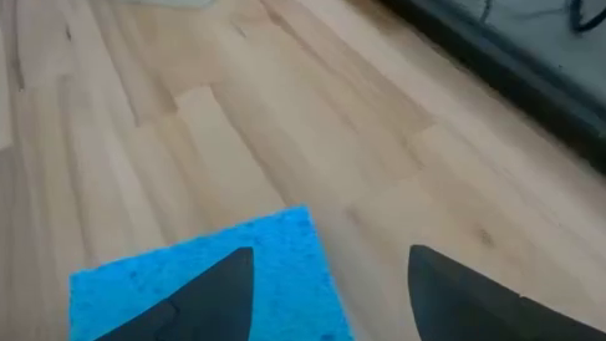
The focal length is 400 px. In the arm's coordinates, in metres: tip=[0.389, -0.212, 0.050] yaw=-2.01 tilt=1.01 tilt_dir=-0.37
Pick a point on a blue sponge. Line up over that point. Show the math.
Blue sponge: pixel (301, 335)
Going straight down, the gripper lands at: (339, 320)
Offset right in the image ≈ -0.014 m
Offset up in the image ≈ -0.005 m
Image right, in the arm's axes = (cos(yaw), sin(yaw)) = (cos(-2.01), sin(-2.01)) = (-0.425, -0.905)
Image up, in the arm's axes = (-sin(yaw), cos(yaw)) = (0.905, -0.425)
Move = offset right × image right + offset up × image up = -0.014 × (-0.425, -0.905) + (-0.005) × (0.905, -0.425) = (0.001, 0.015) m
Target = tip + move = (0.389, -0.212) + (0.001, 0.015) = (0.390, -0.197) m
Length of the move = √(0.001² + 0.015²) = 0.015 m
Lined up to begin with (within 0.02 m)? 0.015 < 0.02, so yes
